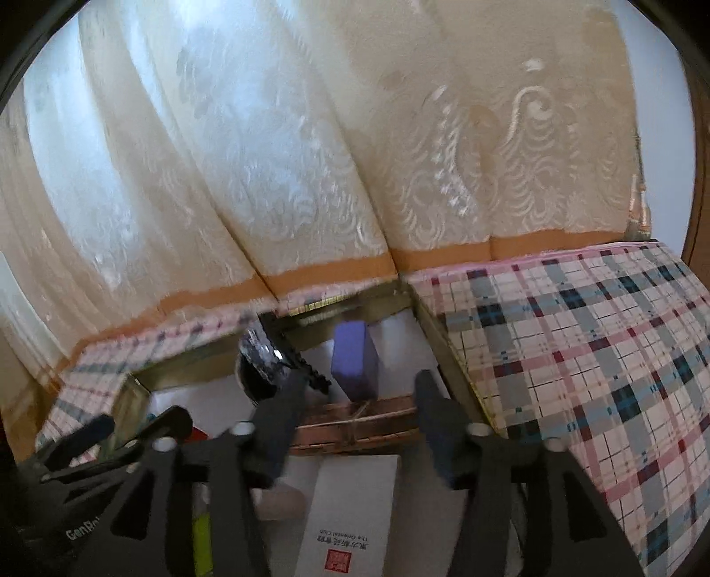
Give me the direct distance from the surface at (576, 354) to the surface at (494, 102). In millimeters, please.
About 201 millimeters.
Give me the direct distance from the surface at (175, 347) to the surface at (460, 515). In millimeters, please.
About 359 millimeters.
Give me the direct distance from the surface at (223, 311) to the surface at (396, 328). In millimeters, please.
About 231 millimeters.
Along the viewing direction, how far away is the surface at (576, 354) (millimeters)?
About 150 millimeters.
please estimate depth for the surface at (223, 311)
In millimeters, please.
About 319 millimeters.
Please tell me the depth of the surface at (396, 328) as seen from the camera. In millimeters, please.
About 204 millimeters.
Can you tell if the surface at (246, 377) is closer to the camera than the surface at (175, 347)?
Yes.
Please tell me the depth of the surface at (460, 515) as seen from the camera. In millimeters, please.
About 101 millimeters.
